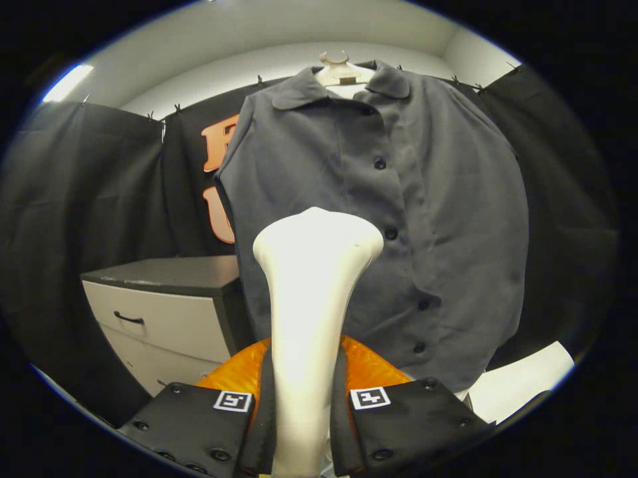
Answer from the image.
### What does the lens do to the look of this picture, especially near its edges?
Fisheye distortion with dark corners

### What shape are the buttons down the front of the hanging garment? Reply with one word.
Round

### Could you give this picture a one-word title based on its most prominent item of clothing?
Shirt

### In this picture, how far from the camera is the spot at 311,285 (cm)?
11.4

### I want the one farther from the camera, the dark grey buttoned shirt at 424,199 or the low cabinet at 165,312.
low cabinet

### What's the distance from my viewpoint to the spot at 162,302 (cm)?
27.9

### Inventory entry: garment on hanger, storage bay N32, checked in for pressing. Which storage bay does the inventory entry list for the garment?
Bay N32

